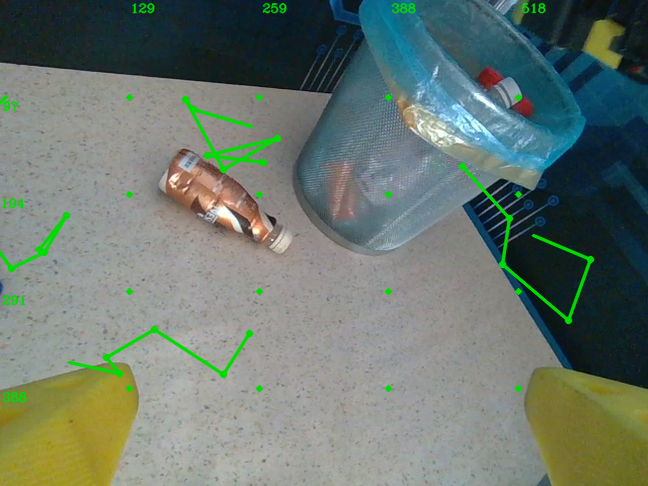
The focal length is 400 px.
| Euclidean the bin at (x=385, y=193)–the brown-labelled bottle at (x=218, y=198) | 7.6 inches |
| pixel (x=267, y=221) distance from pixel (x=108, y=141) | 8.4 inches |
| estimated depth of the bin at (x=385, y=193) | 18.3 inches |
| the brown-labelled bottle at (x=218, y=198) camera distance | 17.4 inches |
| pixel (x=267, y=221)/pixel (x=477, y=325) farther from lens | Pixel (x=477, y=325) |
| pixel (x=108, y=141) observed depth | 18.4 inches |
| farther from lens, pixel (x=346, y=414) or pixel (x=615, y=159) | Pixel (x=615, y=159) |
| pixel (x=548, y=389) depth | 3.3 inches |
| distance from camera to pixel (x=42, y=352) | 13.1 inches |
